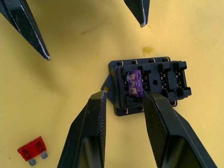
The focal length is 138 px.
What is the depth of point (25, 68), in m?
0.120
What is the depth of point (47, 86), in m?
0.124
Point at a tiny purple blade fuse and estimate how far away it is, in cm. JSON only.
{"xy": [134, 83], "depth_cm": 11.5}
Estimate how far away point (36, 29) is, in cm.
8.6
